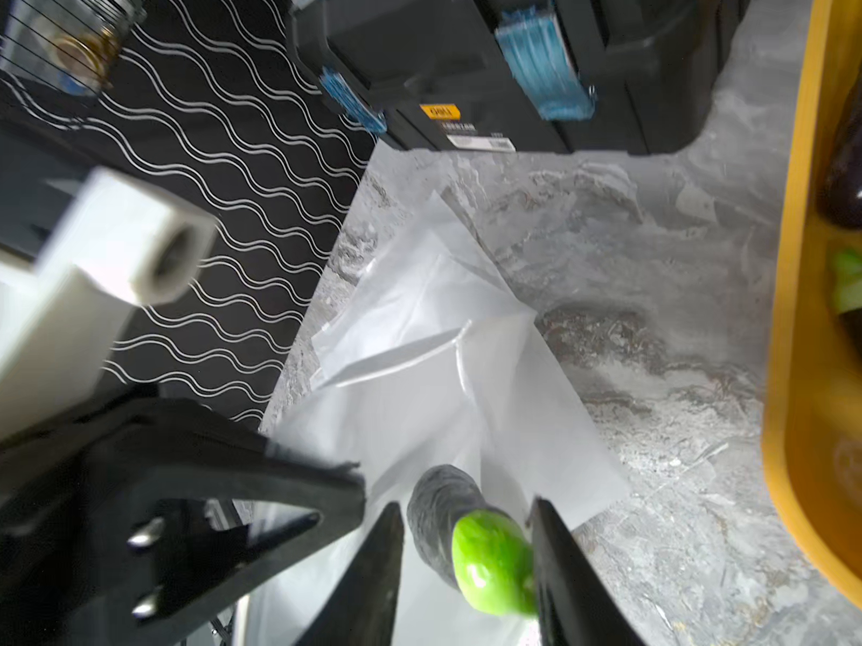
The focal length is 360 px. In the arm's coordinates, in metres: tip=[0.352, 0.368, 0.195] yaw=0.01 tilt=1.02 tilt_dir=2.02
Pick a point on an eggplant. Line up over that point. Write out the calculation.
Eggplant: at (492, 558)
Where the gripper would land: (635, 504)
Gap right in the image ~ 0.010 m (as if seen from straight overhead; perspective puts the point's pixel left of the landing spot)
Gap up in the image ~ -0.006 m
Image right, in the arm's axes = (cos(yaw), sin(yaw)) = (cos(0.01), sin(0.01)) = (1.000, 0.010)
Image up, in the arm's axes = (-sin(yaw), cos(yaw)) = (-0.010, 1.000)
Move = gap right * image right + gap up * image up = 0.010 * (1.000, 0.010) + (-0.006) * (-0.010, 1.000) = (0.010, -0.006) m
Goal = tip + move = (0.352, 0.368) + (0.010, -0.006) = (0.362, 0.362) m
Length of the move = sqrt(0.010**2 + (-0.006)**2) = 0.012 m
Already lined up (within 0.02 m)? 0.012 < 0.02, so yes
